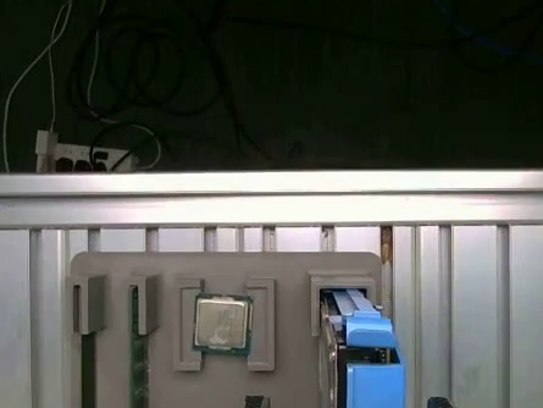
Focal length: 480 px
Jaw opening for the processor chip at (222, 321)? No need to be exact.
4cm
Depth comparison between the processor chip at (222, 321) and the disk at (371, 395): which is farther?
the processor chip
How far from the camera would you say the grey parts holder at (294, 276) is? No need to be exact.
32cm
